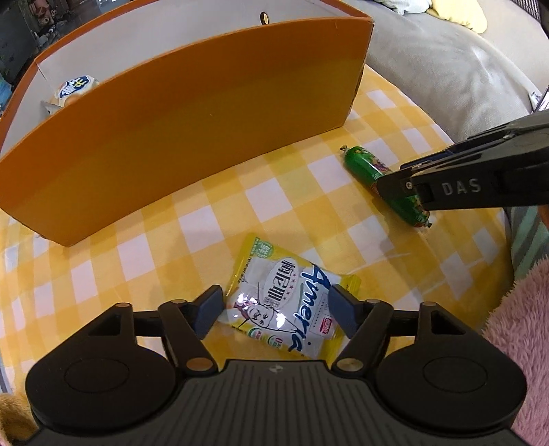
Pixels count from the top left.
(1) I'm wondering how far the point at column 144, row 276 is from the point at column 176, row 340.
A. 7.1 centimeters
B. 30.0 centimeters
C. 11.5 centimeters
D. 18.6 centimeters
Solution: C.
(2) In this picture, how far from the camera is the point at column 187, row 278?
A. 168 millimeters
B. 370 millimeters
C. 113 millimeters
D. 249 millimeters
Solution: A.
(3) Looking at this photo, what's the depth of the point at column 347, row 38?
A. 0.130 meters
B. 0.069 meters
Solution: A.
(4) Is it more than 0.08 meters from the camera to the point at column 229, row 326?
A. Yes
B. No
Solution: A.
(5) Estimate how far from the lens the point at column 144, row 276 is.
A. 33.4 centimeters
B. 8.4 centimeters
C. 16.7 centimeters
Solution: C.
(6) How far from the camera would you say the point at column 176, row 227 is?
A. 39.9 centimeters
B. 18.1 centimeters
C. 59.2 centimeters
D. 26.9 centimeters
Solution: B.
